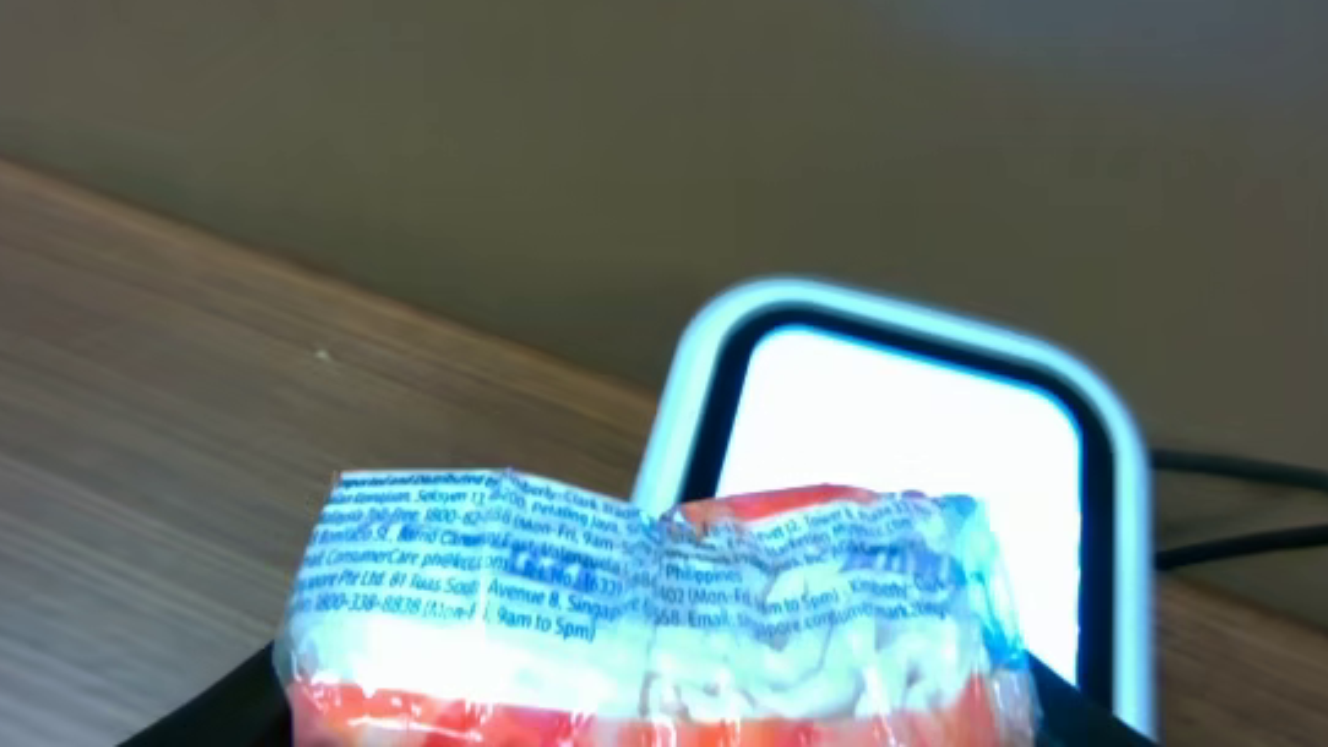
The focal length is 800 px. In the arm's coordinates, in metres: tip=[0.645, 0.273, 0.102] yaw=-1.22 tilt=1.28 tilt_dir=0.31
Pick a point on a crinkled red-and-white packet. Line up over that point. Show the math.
Crinkled red-and-white packet: pixel (657, 598)
Going straight down, the gripper lands: below the image
Gap right in the image ≈ -0.002 m
Gap up in the image ≈ -0.015 m, ignoring height (the point only appears above the landing spot because of the viewpoint)
Image right, in the arm's axes = (cos(yaw), sin(yaw)) = (cos(-1.22), sin(-1.22)) = (0.344, -0.939)
Image up, in the arm's axes = (-sin(yaw), cos(yaw)) = (0.939, 0.344)
Move = gap right × image right + gap up × image up = -0.002 × (0.344, -0.939) + (-0.015) × (0.939, 0.344) = (-0.015, -0.003) m
Goal = tip + move = (0.645, 0.273) + (-0.015, -0.003) = (0.630, 0.270) m
Distance to move = √((-0.015)² + (-0.003)²) = 0.015 m
Lined up to begin with (within 0.02 m)? 0.015 < 0.02, so yes
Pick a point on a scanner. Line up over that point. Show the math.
Scanner: pixel (902, 442)
Going straight down, the gripper lands: below the image
Gap right in the image ≈ 0.052 m
Gap up in the image ≈ 0.048 m
Image right, in the arm's axes = (cos(yaw), sin(yaw)) = (cos(-1.22), sin(-1.22)) = (0.344, -0.939)
Image up, in the arm's axes = (-sin(yaw), cos(yaw)) = (0.939, 0.344)
Move = gap right × image right + gap up × image up = 0.052 × (0.344, -0.939) + 0.048 × (0.939, 0.344) = (0.063, -0.032) m
Goal = tip + move = (0.645, 0.273) + (0.063, -0.032) = (0.708, 0.241) m
Distance to move = √(0.063² + (-0.032)²) = 0.071 m
Lined up to begin with (within 0.02 m)? 0.071 ≥ 0.02, so no
